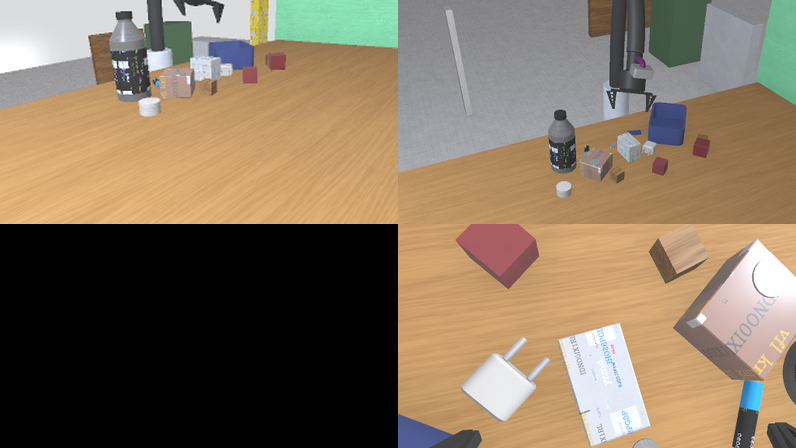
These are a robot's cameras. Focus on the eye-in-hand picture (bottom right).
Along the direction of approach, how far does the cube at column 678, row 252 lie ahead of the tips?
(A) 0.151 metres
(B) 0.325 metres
A
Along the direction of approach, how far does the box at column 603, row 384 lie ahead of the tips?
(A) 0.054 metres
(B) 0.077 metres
B
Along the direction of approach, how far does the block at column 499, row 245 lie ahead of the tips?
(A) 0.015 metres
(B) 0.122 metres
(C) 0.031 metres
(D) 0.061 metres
B
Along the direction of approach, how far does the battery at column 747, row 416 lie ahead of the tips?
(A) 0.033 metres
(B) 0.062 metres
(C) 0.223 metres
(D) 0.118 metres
D
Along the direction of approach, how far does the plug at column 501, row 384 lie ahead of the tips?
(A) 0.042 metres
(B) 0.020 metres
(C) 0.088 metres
C
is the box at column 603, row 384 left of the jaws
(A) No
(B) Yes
B
